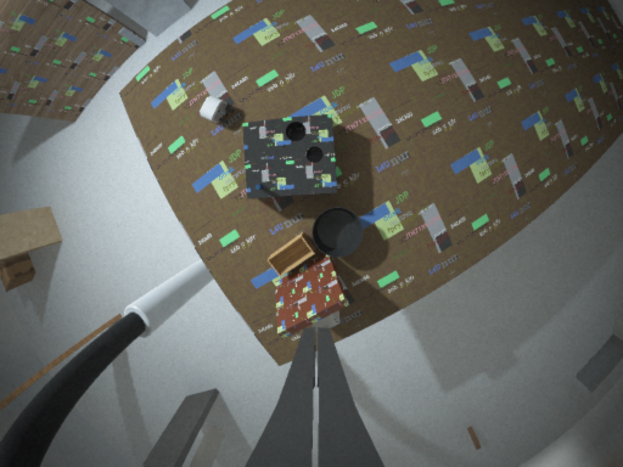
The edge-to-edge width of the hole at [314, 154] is 2.5 cm.
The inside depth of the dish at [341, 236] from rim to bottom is 2.8 cm.
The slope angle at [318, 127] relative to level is 0°.
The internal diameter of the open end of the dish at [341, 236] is 7.9 cm.
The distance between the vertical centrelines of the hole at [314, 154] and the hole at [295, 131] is 4.7 cm.
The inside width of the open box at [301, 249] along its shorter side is 3.3 cm.
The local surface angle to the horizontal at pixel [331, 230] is 0°.
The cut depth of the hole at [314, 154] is 4.1 cm.
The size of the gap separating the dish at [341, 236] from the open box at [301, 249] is 1.0 cm.
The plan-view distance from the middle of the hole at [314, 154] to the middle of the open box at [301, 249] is 16.8 cm.
